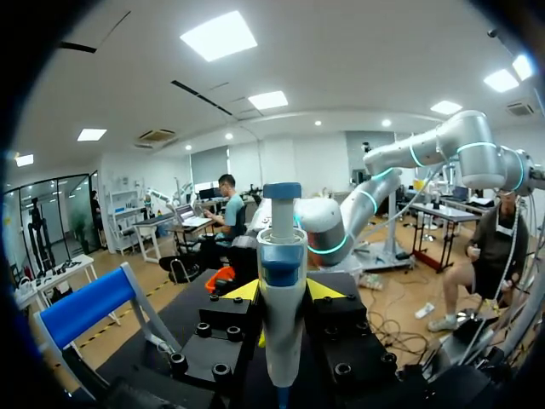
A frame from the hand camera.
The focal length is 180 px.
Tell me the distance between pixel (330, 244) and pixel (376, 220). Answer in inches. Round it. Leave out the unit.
170
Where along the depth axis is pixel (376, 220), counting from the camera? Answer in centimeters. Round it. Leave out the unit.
408
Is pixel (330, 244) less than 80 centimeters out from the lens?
yes
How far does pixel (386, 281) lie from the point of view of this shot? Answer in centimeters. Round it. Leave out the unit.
168
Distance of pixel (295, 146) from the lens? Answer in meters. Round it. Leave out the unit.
5.03
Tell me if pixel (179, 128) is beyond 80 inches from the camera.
yes
